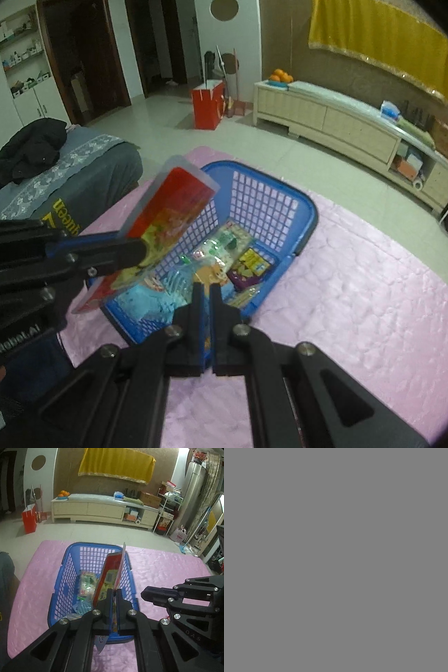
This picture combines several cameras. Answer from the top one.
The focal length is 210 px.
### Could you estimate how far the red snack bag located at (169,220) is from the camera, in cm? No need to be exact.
13 centimeters

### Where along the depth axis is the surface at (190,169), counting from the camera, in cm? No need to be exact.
12 centimeters

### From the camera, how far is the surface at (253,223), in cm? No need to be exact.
35 centimeters

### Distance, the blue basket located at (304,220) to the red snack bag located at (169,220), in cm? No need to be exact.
19 centimeters

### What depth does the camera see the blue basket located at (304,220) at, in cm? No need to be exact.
26 centimeters

